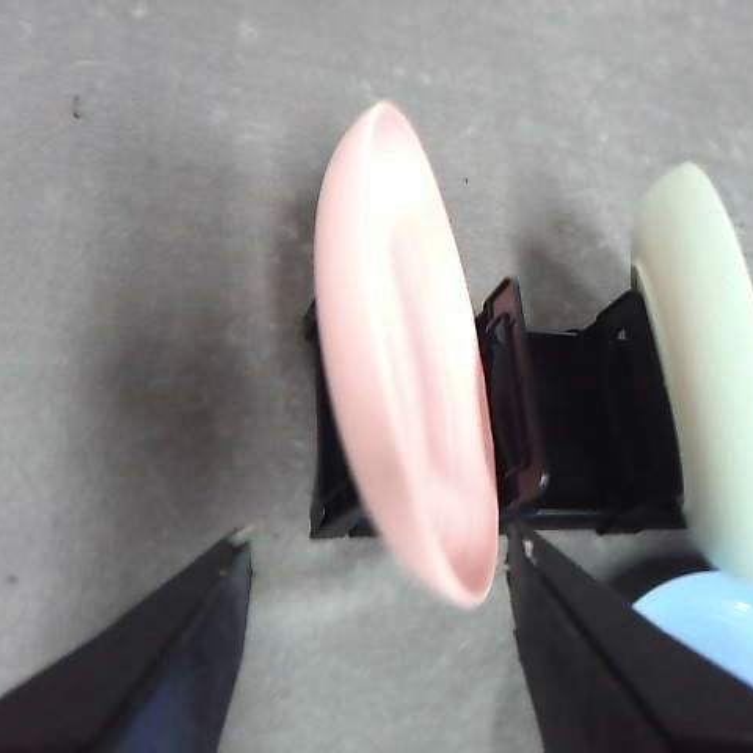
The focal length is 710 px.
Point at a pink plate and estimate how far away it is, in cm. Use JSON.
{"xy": [413, 369], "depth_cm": 32.5}
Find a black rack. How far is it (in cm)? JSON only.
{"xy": [584, 438], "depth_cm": 40.4}
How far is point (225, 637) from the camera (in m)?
0.105
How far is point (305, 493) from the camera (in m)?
0.351
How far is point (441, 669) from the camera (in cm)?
34.1
